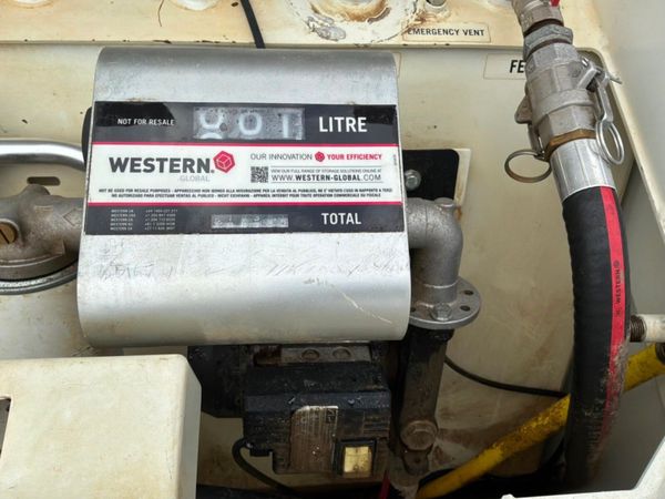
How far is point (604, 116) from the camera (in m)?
0.409
